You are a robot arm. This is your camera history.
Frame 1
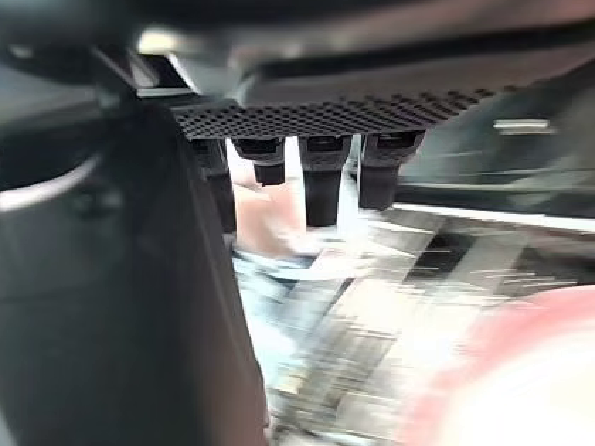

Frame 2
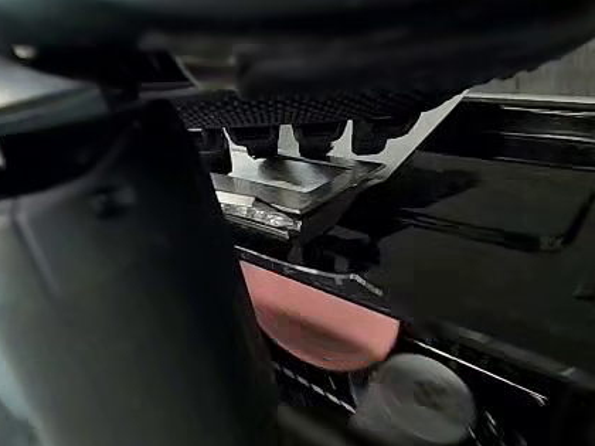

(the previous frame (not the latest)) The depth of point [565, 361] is 8.5 inches.
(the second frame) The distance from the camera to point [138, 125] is 2.1 inches.
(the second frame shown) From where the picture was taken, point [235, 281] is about 2.8 inches away.
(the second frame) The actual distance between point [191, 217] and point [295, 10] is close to 1.2 inches.
